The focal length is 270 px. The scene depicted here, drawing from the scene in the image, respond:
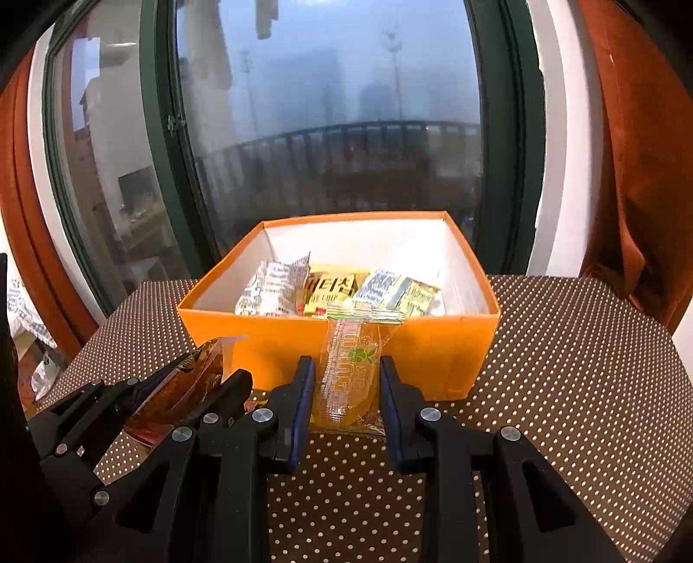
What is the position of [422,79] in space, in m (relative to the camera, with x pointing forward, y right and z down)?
(0.414, 0.168, -0.469)

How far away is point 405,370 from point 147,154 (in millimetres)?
895

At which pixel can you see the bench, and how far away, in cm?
(563, 389), 22.8 cm

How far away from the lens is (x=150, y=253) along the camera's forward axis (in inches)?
32.26

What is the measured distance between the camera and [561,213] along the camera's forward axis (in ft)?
1.231

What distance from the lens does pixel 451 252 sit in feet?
1.155

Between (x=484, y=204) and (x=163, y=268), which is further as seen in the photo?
(x=163, y=268)

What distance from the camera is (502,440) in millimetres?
62

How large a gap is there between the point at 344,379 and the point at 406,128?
1.887 ft

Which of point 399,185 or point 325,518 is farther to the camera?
point 399,185

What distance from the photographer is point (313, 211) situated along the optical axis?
25.64 inches

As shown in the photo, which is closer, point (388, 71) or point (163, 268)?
point (388, 71)

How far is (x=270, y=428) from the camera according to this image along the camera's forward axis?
7.3 cm

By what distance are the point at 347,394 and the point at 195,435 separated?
62 mm

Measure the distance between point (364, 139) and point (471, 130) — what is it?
247 mm

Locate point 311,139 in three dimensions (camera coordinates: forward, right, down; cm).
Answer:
(54.0, -7.8, -36.5)

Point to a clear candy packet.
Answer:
(351, 372)

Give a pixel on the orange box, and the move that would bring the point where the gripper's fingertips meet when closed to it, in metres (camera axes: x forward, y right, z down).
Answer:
[438,351], offset (0.081, 0.077, 0.009)

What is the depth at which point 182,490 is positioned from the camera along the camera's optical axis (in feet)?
0.148

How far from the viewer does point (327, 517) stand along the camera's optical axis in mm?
173
